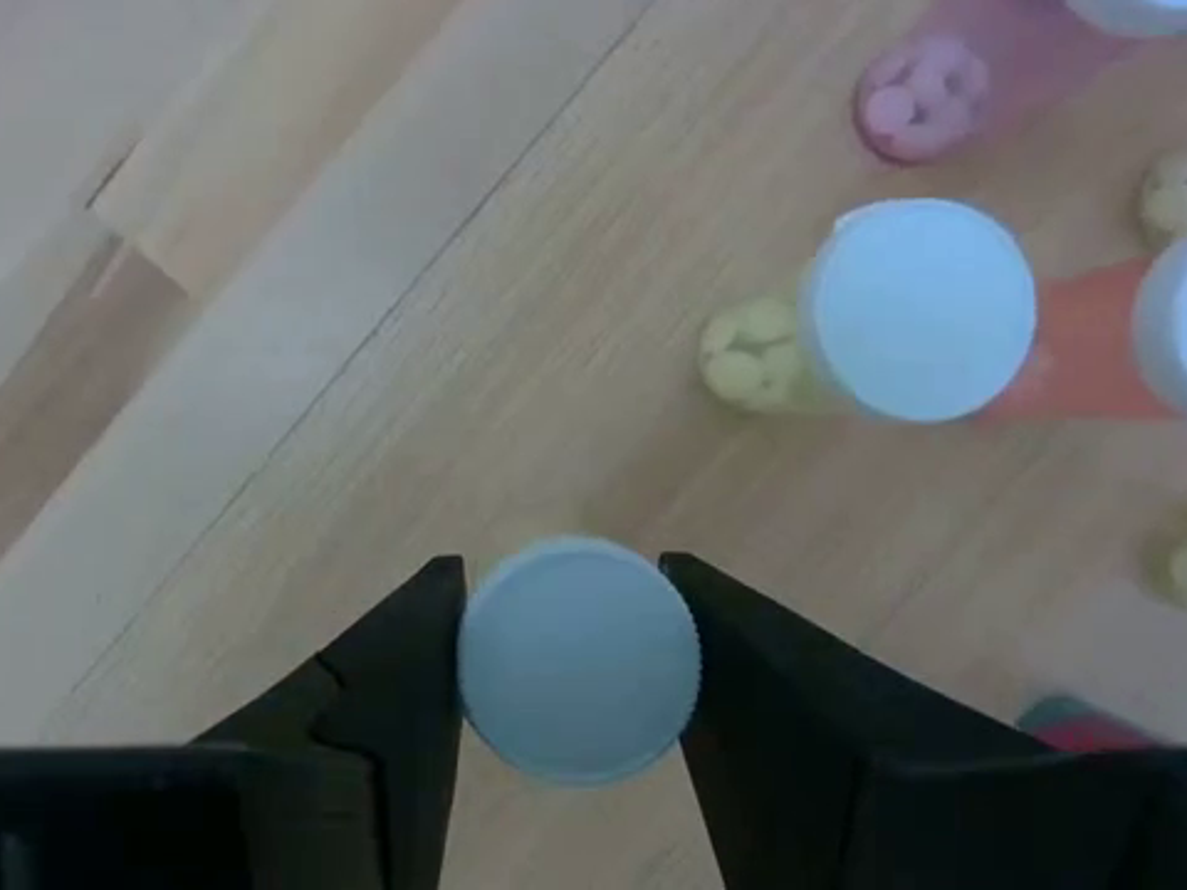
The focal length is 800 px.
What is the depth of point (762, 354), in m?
0.148
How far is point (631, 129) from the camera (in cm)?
16.2
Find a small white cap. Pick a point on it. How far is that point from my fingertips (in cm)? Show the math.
Where the fingertips would meet: at (561, 592), depth ~ 11.0 cm
Small white cap: at (574, 634), depth ~ 8.8 cm
Ahead = object depth - fingertip depth = 8.8 - 11.0 = -2.2 cm
Right of the fingertips ~ 0.0 cm
Down from the fingertips ~ 0.1 cm
Distance = sqrt(ahead**2 + right**2 + down**2) = sqrt((-2.2)**2 + 0.0**2 + 0.1**2) = 2.2 cm
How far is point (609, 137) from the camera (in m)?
0.162
